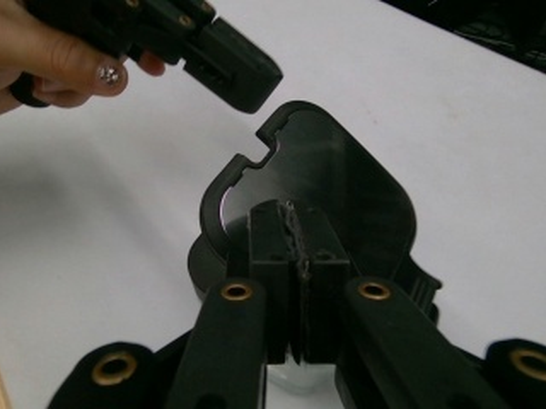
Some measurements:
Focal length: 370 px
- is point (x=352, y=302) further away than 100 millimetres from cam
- No.
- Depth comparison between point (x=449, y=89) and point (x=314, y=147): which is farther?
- Point (x=449, y=89).
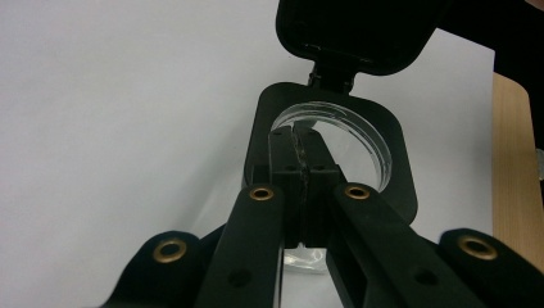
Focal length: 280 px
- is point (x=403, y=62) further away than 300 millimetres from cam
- No.
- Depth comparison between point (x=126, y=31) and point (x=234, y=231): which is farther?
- Point (x=126, y=31).
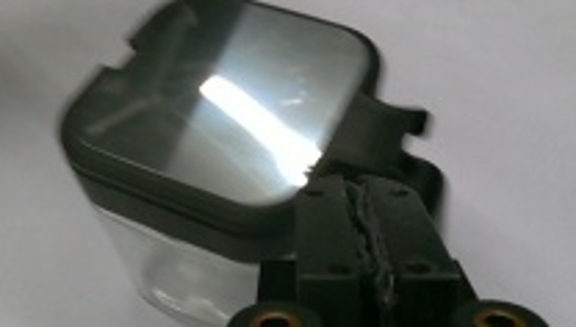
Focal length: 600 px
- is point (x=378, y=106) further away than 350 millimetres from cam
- No.
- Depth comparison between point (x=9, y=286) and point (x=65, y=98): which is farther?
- Point (x=65, y=98).
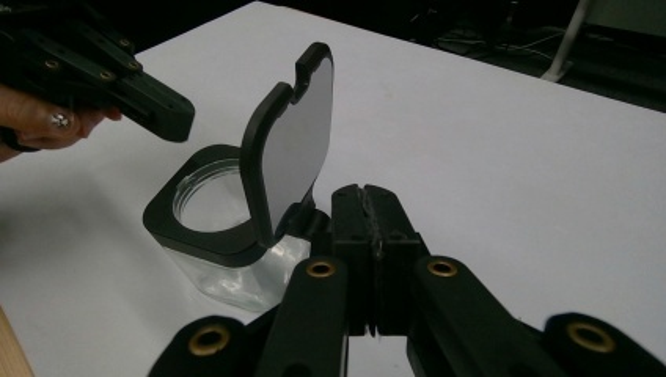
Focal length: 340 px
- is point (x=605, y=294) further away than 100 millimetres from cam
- Yes.
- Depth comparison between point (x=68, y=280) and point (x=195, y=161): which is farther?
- Point (x=68, y=280).
